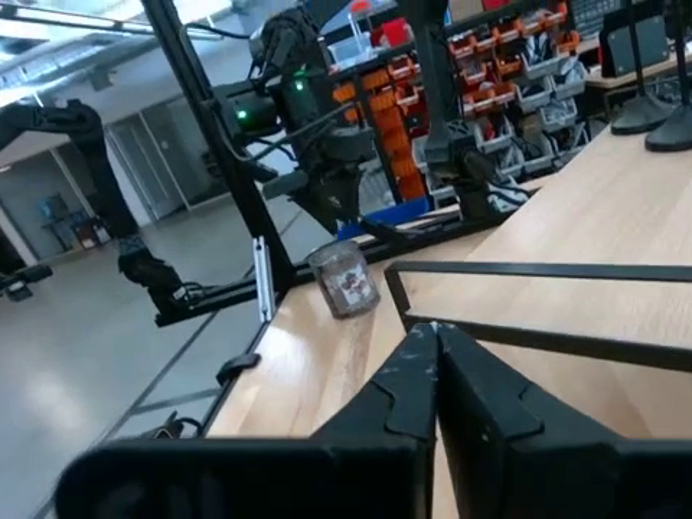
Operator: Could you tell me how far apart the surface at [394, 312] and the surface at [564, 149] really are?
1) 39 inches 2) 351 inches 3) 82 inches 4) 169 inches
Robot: 3
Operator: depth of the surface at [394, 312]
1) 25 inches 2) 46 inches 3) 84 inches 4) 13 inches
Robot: 1
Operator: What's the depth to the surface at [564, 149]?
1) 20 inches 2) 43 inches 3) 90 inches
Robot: 3
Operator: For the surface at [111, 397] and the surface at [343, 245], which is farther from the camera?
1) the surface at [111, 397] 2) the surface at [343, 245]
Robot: 1
